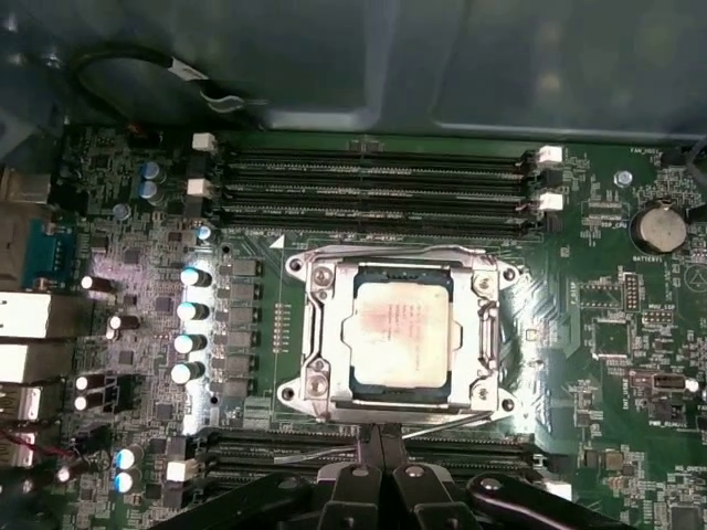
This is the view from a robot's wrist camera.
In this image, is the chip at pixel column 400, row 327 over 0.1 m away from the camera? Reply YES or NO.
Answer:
YES
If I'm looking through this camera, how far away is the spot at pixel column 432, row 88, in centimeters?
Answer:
16.8 cm
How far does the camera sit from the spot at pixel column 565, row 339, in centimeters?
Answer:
19.2 cm
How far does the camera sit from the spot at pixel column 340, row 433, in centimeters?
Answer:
18.6 cm
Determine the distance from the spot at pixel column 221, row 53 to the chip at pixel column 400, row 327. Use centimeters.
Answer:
12.5 cm
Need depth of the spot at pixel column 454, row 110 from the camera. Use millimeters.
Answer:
184 mm
